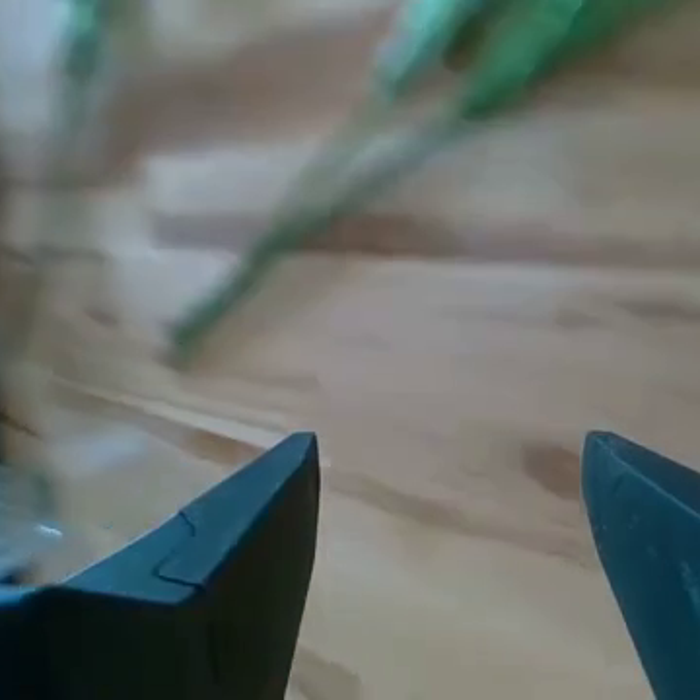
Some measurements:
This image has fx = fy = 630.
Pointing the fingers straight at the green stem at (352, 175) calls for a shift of 3.1 cm to the left and 3.4 cm up.
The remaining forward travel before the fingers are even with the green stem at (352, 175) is 14.6 cm.
